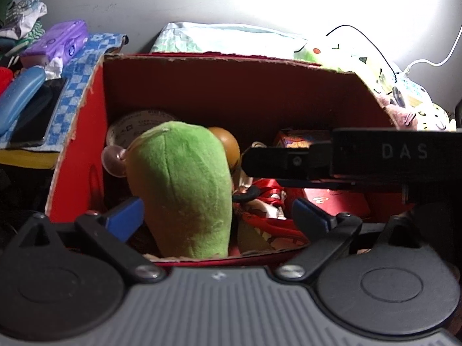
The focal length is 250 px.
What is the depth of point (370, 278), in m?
0.050
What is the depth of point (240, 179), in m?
0.247
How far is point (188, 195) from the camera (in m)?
0.152
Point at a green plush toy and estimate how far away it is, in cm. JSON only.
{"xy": [177, 165], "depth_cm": 15.5}
